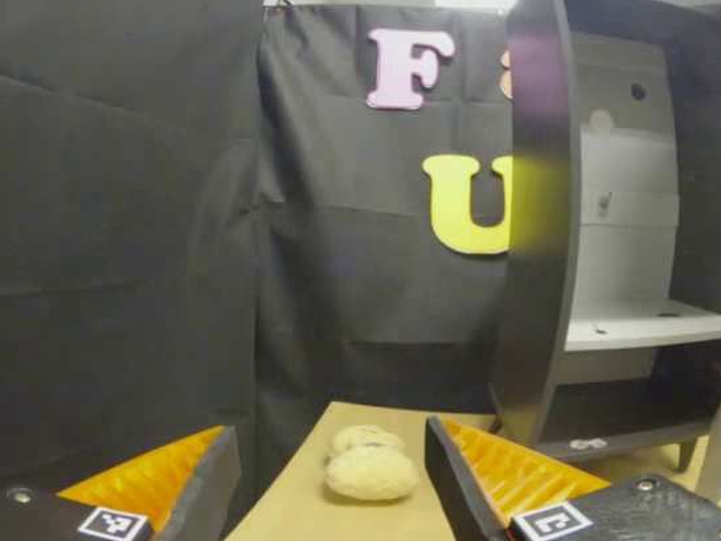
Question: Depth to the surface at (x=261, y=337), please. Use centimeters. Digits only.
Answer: 112.5

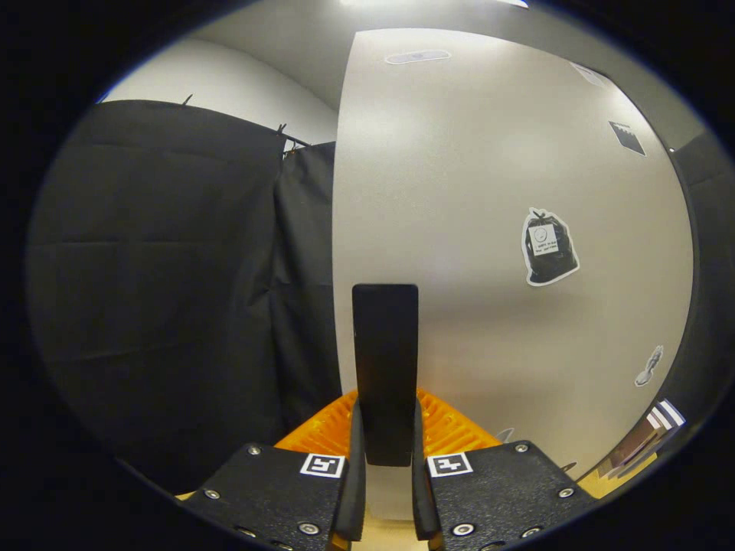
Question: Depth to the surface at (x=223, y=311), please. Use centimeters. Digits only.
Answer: 41.1

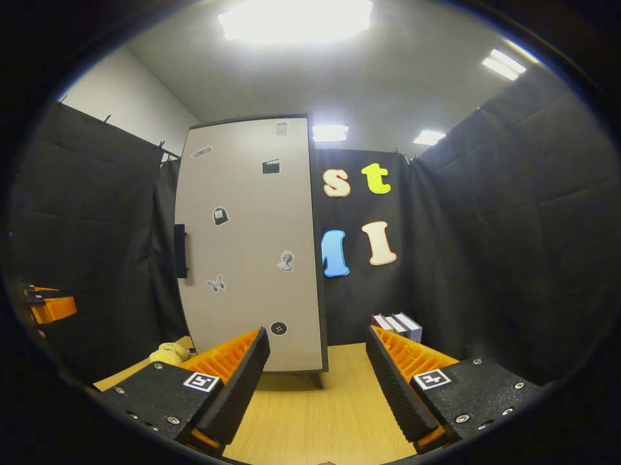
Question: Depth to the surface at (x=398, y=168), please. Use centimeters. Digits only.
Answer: 46.0

